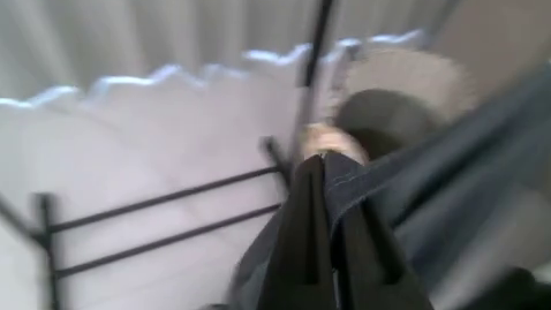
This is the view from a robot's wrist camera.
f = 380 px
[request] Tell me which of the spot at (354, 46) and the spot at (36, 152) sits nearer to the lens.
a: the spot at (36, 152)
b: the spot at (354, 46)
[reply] a
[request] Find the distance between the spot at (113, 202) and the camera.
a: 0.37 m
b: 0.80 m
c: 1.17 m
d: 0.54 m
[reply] c
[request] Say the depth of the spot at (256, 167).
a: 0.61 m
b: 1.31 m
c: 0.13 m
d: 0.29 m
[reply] b
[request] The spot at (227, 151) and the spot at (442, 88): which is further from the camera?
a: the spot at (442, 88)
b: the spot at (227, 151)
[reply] b
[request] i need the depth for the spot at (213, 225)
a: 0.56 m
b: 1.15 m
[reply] b
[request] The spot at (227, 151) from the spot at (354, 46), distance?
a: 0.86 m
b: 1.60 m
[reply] a
